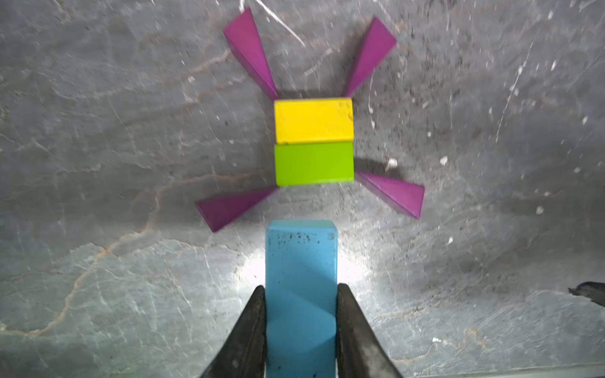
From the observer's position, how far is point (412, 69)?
19.4cm

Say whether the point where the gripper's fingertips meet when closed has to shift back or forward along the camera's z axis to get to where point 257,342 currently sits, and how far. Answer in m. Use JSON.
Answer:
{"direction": "back", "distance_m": 0.020}

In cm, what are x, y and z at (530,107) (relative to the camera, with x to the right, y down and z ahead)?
(22.3, -6.6, 20.5)

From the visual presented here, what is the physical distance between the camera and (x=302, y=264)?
0.268ft

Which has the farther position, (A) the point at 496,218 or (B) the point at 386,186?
(A) the point at 496,218

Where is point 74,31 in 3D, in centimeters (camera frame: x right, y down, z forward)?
(-18.4, -11.3, 17.0)

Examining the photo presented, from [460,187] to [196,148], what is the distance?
0.801 feet

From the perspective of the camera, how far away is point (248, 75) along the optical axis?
0.182 metres

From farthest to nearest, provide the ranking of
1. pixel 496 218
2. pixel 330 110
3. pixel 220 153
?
pixel 496 218
pixel 220 153
pixel 330 110

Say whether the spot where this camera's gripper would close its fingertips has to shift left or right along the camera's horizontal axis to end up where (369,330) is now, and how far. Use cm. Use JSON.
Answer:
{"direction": "right", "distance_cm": 2.3}

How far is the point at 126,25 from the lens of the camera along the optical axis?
0.173 metres

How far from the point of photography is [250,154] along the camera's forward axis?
184mm

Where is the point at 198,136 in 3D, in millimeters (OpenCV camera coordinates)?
(-88, -35, 180)

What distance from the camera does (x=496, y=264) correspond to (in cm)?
20.6

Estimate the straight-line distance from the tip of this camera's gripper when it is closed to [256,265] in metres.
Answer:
0.102

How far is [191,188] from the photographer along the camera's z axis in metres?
0.181

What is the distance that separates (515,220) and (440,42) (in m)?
0.177

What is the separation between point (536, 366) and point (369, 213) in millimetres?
227

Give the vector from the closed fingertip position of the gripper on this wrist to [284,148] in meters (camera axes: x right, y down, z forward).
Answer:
(-0.013, -0.073, 0.061)

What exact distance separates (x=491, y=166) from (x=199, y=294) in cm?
29.2

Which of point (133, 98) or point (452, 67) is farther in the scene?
point (452, 67)

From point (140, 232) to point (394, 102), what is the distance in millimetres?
247

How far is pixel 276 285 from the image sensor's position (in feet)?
0.269

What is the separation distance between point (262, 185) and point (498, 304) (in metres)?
0.253

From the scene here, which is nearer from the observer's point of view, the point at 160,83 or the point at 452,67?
the point at 160,83

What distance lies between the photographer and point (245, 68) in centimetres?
17.8

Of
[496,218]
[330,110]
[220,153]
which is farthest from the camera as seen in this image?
[496,218]
